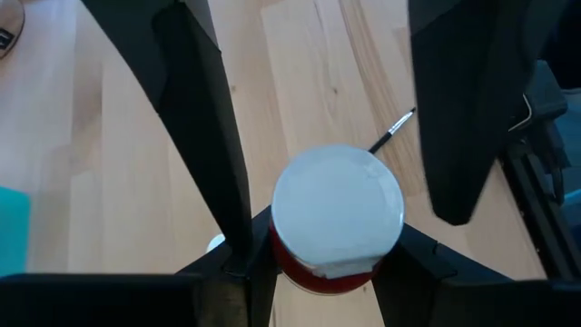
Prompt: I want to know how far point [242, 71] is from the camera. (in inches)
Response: 14.0 in, roughly.

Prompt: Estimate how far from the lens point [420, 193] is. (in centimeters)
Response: I'd estimate 27.4 cm.

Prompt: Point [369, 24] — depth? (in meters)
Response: Around 0.333 m.

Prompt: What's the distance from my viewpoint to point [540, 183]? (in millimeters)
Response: I'd estimate 250 mm.

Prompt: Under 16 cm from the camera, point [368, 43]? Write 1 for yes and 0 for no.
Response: 0

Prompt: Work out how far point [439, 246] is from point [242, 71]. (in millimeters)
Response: My estimate is 329 mm.

